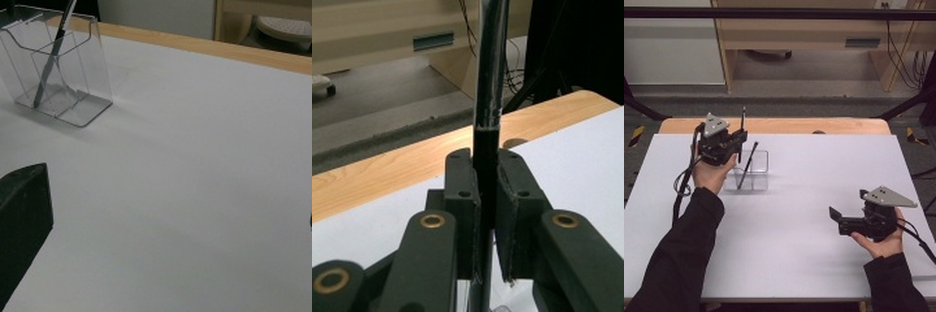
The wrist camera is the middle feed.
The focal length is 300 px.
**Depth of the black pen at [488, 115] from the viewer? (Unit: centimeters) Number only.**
9

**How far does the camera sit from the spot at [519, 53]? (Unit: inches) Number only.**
74

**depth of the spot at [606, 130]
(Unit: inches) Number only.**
18

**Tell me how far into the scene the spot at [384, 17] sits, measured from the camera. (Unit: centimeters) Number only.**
122

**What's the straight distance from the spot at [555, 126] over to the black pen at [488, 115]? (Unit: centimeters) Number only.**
43

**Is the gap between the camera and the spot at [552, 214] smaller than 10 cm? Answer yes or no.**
Yes.

